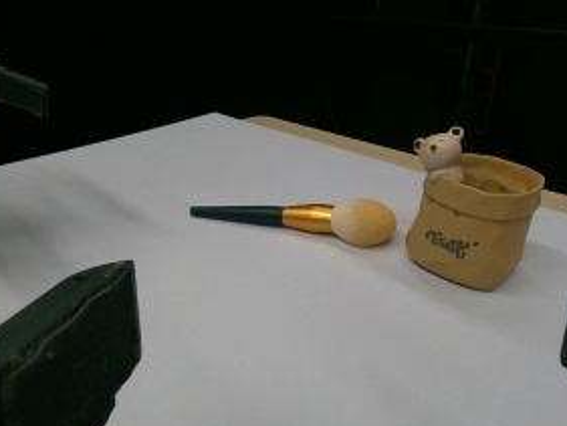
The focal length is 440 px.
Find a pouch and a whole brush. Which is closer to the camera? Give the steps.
Pouch: at (473, 235), depth ≈ 29.3 cm
Whole brush: at (303, 217), depth ≈ 37.9 cm
Comparison: 29.3 < 37.9
Closer: pouch
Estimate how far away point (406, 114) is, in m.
1.459
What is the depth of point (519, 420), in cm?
22.0
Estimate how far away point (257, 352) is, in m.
0.266
